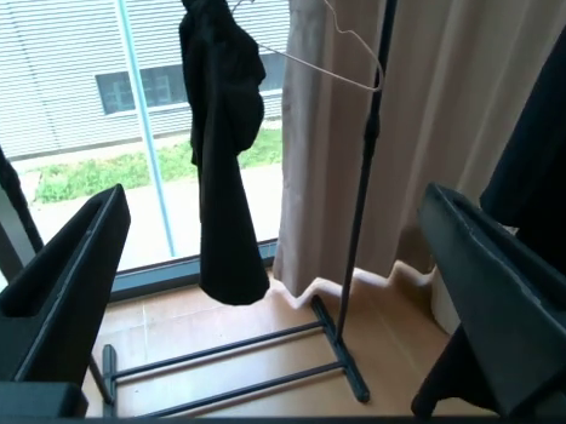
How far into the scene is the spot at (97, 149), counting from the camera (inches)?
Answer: Approx. 45.1 in.
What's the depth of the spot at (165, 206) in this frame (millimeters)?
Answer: Approx. 1356 mm.
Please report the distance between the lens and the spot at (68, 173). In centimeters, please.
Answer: Approx. 115.9 cm.
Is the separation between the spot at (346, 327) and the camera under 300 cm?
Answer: Yes.
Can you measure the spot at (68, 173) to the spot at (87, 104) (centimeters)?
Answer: Approx. 24.0 cm.
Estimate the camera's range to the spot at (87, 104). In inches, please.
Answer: Approx. 41.5 in.
